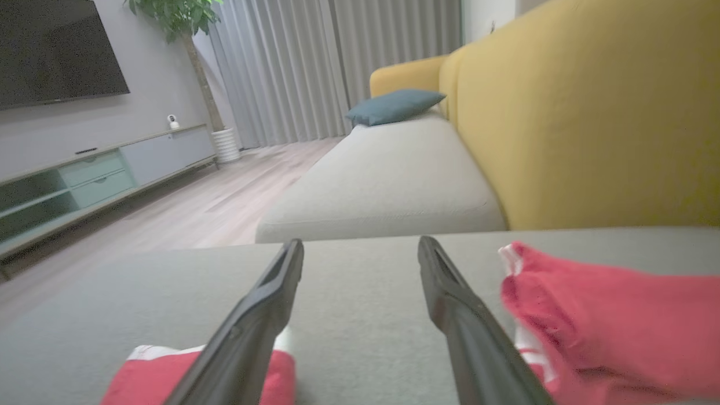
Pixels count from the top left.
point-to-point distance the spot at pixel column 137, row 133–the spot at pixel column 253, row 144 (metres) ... 1.636
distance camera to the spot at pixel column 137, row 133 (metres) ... 2.590
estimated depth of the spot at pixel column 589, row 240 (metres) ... 0.342
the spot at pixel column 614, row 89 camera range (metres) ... 0.378
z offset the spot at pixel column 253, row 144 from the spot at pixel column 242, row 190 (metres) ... 1.958
